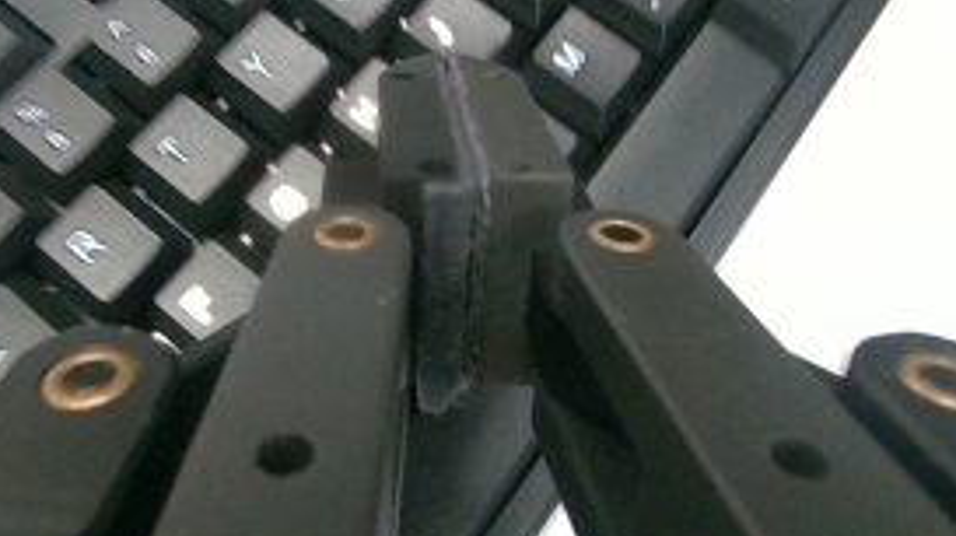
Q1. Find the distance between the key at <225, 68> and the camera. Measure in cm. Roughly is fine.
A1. Measured from the camera, the key at <225, 68> is 12 cm away.

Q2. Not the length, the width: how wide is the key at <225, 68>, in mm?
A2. A grasp on the key at <225, 68> requires a jaw opening of about 17 mm.

